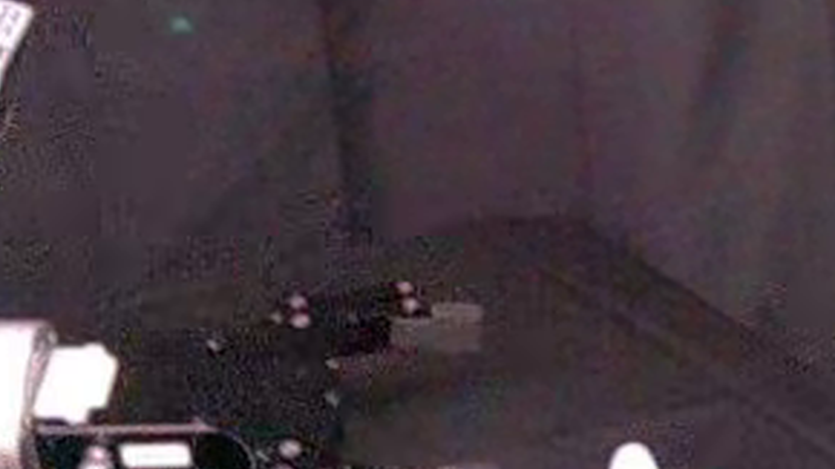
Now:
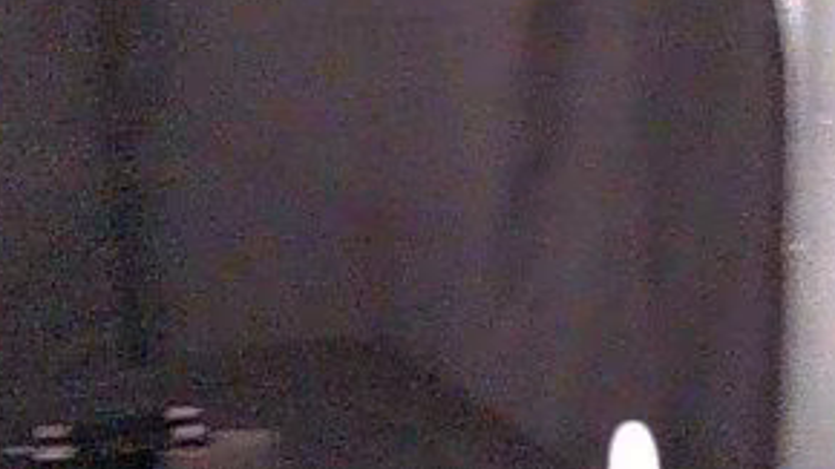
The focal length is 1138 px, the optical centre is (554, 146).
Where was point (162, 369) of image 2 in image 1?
[391, 242]
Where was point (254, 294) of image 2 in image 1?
[461, 171]
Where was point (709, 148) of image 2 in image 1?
out of view
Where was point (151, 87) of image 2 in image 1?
out of view
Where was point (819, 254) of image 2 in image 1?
out of view
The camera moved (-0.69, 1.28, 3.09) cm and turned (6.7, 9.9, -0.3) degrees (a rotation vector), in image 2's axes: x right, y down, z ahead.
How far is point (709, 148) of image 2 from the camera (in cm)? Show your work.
In image 1: out of view, so can't triangulate
Depth: about 85.8 cm
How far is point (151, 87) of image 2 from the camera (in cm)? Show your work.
In image 1: out of view, so can't triangulate
Depth: about 76.7 cm
